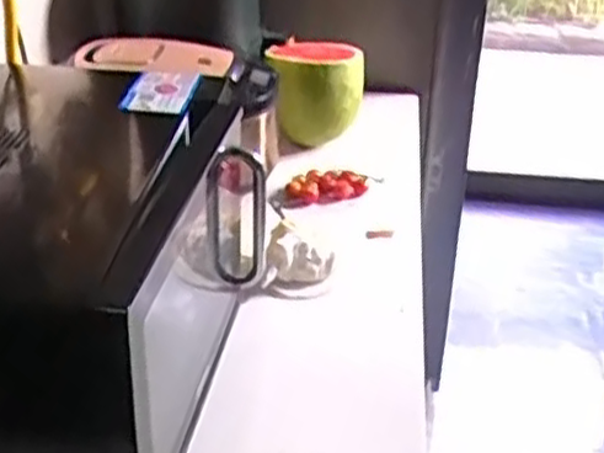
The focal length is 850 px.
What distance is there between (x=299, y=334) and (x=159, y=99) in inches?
13.34

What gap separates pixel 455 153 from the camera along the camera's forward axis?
1.731 metres

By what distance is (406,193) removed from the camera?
4.213ft

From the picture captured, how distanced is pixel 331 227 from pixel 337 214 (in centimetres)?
5.4

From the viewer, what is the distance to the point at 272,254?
3.496ft

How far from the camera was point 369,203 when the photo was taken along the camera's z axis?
1249 mm

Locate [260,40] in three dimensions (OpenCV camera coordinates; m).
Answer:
(-0.072, -0.319, 1.455)

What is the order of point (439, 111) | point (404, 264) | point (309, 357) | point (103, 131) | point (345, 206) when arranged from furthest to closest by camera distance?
point (439, 111) > point (103, 131) > point (345, 206) > point (404, 264) > point (309, 357)

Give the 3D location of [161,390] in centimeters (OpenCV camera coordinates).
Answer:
(-16.5, 19.4, 100.2)

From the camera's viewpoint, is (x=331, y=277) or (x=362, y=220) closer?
(x=331, y=277)

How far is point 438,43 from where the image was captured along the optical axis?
5.125 ft

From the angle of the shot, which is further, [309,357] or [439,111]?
[439,111]

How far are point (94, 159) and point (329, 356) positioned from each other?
2.218 ft

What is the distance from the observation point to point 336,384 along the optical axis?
981 mm

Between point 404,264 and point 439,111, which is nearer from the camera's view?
point 404,264

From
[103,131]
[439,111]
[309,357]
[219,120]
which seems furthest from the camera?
[439,111]

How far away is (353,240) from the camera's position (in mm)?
1171

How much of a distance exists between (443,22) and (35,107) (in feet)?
2.351

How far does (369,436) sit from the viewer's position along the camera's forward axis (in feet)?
3.161

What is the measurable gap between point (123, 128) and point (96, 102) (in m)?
0.064

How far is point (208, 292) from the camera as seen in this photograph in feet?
3.395

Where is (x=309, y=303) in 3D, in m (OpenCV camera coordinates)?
(0.009, 0.096, 1.055)

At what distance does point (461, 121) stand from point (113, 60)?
2.397ft
